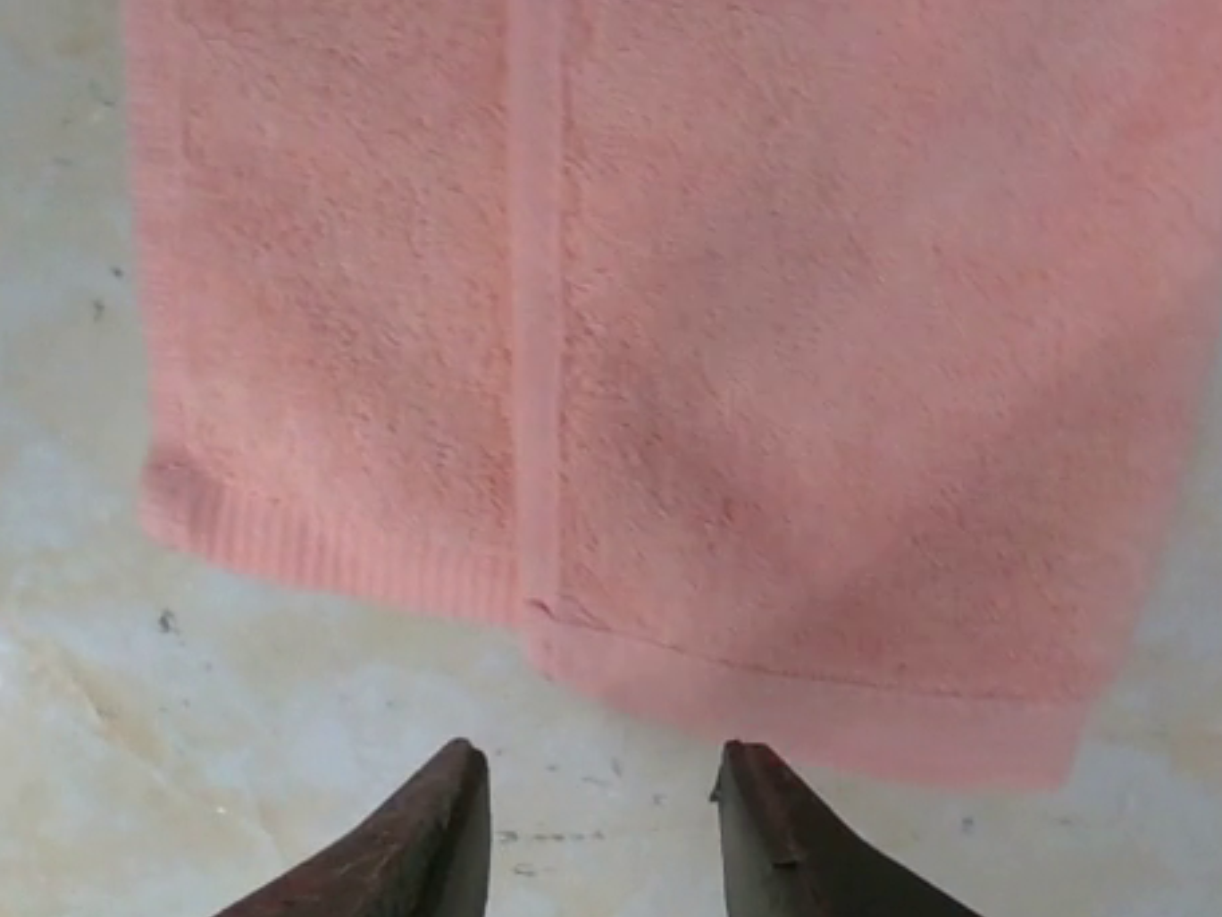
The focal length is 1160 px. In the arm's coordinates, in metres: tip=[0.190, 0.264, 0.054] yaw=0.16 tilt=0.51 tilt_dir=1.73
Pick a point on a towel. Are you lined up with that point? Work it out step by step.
Towel: at (684, 261)
Spot straight below the gripper: (615, 637)
Offset right in the image ≈ 0.010 m
Offset up in the image ≈ 0.059 m
Image right, in the arm's axes = (cos(yaw), sin(yaw)) = (cos(0.16), sin(0.16)) = (0.987, 0.159)
Image up, in the arm's axes = (-sin(yaw), cos(yaw)) = (-0.159, 0.987)
Move = offset right × image right + offset up × image up = 0.010 × (0.987, 0.159) + 0.059 × (-0.159, 0.987) = (0.000, 0.060) m
New position = tip + move = (0.190, 0.264) + (0.000, 0.060) = (0.190, 0.324) m
Distance to move = √(0.000² + 0.060²) = 0.060 m
Lined up (within 0.02 m)? 0.060 ≥ 0.02, so no
